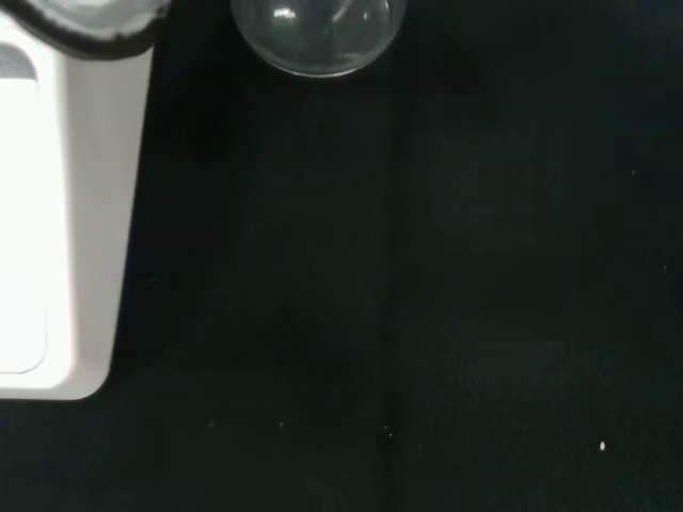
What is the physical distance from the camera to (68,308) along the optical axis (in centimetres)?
12.7

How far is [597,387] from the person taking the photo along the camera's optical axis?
157 millimetres

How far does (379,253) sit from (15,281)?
0.082 m

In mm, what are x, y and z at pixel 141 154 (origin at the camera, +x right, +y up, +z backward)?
(-53, 27, -171)

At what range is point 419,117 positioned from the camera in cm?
17.8

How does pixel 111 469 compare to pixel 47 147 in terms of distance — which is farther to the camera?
pixel 111 469

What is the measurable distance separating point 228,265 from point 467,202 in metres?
0.064

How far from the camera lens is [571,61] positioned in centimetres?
18.6

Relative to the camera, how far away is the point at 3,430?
0.484 ft

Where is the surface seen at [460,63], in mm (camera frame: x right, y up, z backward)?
(33, 55, -184)

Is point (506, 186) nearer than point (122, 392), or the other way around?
point (122, 392)

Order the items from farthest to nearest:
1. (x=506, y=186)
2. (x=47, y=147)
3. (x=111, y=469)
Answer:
(x=506, y=186) → (x=111, y=469) → (x=47, y=147)

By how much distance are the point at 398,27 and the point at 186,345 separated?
0.327ft

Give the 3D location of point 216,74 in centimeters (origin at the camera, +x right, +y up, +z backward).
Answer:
(-3.5, 5.0, -18.0)

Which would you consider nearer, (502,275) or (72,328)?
(72,328)

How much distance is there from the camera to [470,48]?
186 mm

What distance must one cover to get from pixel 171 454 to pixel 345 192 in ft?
0.250

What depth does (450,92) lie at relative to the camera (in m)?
0.181

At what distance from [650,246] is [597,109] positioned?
0.135 ft

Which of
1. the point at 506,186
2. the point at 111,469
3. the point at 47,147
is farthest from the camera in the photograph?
the point at 506,186

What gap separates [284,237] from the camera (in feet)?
0.543

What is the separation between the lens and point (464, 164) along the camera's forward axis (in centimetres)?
17.4

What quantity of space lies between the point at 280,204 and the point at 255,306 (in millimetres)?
28
